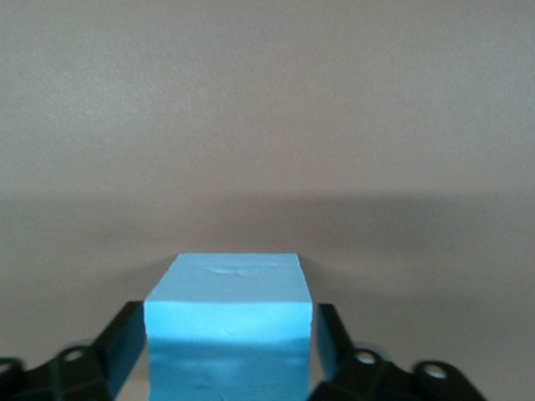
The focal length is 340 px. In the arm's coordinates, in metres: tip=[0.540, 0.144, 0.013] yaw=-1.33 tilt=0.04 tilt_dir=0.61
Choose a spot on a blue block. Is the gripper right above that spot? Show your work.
Blue block: at (229, 326)
Spot straight below the gripper: (233, 315)
Error right in the image ≈ 0.002 m
Error up in the image ≈ 0.017 m, after correcting for the viewing angle (in raw pixels, the point is below the landing spot)
Image right, in the arm's axes = (cos(yaw), sin(yaw)) = (cos(-1.33), sin(-1.33)) = (0.238, -0.971)
Image up, in the arm's axes = (-sin(yaw), cos(yaw)) = (0.971, 0.238)
Move = error right · image right + error up · image up = 0.002 · (0.238, -0.971) + 0.017 · (0.971, 0.238) = (0.017, 0.002) m
New position = tip + move = (0.540, 0.144) + (0.017, 0.002) = (0.557, 0.146) m
Distance to move = √(0.017² + 0.002²) = 0.017 m
Lined up (within 0.02 m)? 0.017 < 0.02, so yes
